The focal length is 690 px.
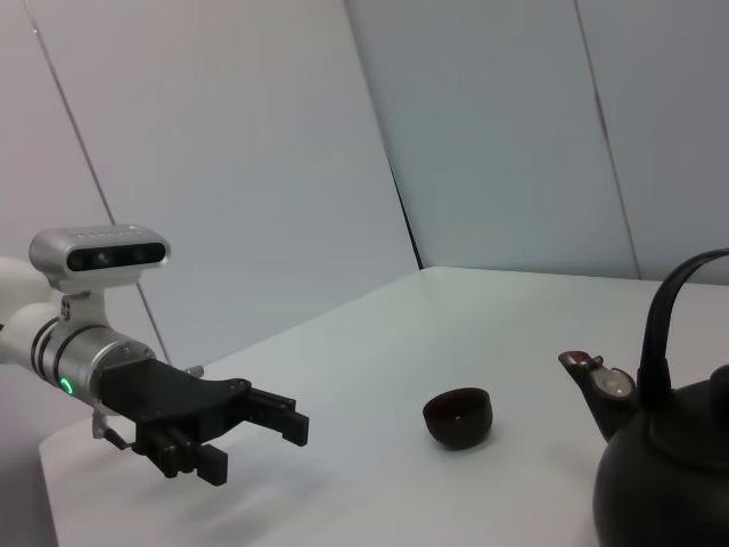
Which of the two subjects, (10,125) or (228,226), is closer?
(10,125)

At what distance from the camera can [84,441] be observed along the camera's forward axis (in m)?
0.769

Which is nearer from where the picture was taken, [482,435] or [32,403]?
[482,435]

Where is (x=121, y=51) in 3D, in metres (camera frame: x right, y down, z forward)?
(-0.304, -0.271, 0.844)

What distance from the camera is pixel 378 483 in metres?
0.491

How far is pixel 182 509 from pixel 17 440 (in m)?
0.381

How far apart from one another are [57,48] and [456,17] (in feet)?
1.534

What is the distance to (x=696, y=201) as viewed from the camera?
2.169 feet

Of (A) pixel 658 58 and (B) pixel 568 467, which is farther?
(A) pixel 658 58

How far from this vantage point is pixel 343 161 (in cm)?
100.4

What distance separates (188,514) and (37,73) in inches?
21.74

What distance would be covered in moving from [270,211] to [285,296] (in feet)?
0.400

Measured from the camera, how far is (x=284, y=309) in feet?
3.198

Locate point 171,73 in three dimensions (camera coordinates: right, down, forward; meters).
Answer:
(-0.252, -0.254, 0.875)

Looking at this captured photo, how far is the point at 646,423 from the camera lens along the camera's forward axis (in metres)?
0.304

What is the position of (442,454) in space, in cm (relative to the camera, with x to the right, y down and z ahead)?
(5.2, 13.1, 50.6)

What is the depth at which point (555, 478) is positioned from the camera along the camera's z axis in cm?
43.6

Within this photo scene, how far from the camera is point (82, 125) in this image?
829 mm

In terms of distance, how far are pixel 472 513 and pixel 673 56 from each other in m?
0.446

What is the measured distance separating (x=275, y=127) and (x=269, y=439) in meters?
0.480

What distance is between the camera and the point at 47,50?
80.5 cm

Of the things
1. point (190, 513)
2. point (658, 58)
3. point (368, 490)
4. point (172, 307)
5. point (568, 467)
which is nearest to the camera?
point (568, 467)

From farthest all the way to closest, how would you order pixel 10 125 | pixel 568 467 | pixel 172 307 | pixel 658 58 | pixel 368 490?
1. pixel 172 307
2. pixel 10 125
3. pixel 658 58
4. pixel 368 490
5. pixel 568 467
